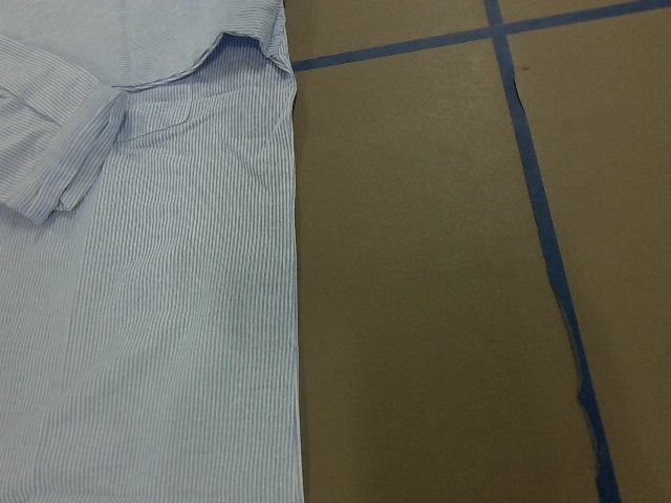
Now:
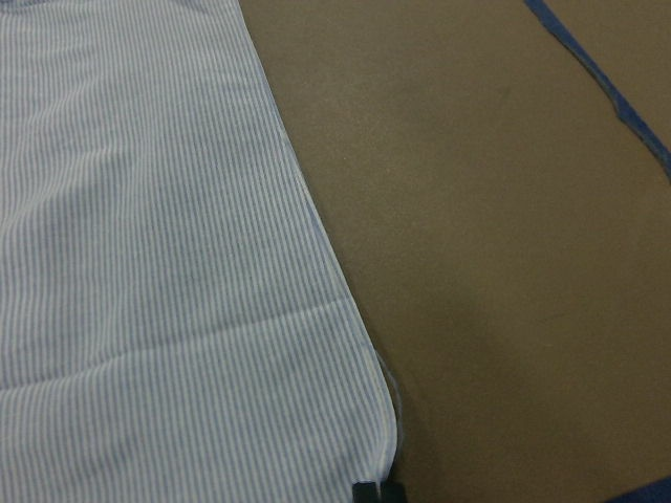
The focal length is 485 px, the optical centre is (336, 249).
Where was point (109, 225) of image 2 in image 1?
[159, 385]
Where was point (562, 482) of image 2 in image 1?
out of view
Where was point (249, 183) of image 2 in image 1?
[259, 376]
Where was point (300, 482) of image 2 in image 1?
out of view
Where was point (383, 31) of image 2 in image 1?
[401, 244]
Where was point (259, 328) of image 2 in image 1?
out of view
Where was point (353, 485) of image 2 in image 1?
out of view
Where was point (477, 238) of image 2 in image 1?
[413, 478]
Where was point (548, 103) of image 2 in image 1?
[518, 361]
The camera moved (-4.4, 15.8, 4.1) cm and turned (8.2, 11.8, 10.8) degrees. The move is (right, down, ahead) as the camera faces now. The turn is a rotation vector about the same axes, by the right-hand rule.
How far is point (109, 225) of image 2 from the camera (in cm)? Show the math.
Match in image 1: (159, 385)
Lens distortion: small
With the camera's turn undone = (159, 385) rotated by (-8.2, -11.8, -10.8) degrees = (62, 529)
Parallax in y = 529 - 225 = 304 px
Pixels from centre = 529 - 249 = 280 px
Depth = (focal length * move down - pixels from centre * move ahead) / parallax = (485 * 15.8 - 280 * 4.1) / 304 = (7663 - 1148) / 304 = 6515 / 304 = 21.4 cm
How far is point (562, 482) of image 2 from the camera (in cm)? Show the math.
Match in image 1: out of view, so can't triangulate
Estimated depth: about 16.0 cm
